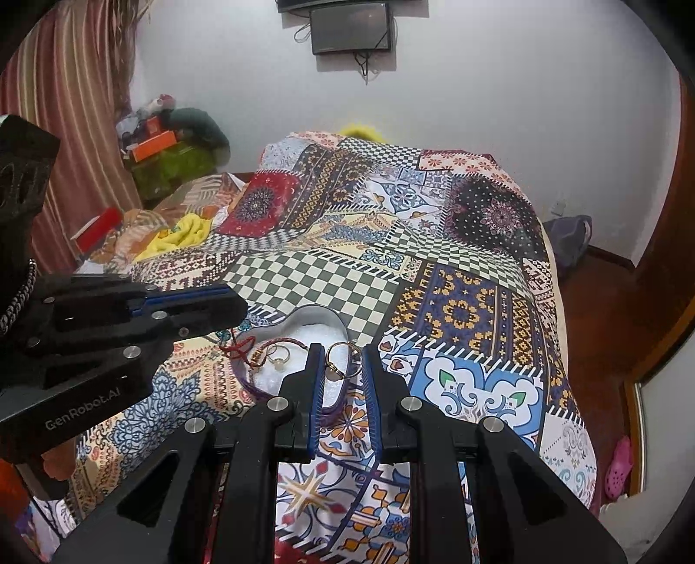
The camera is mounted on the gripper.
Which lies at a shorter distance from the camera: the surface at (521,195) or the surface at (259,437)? surface at (259,437)
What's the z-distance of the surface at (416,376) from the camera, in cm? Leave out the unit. 21.9
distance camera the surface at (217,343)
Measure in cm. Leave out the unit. 24.6
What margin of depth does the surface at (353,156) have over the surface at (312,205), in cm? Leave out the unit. 9.6
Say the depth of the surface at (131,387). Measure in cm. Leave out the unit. 6.7
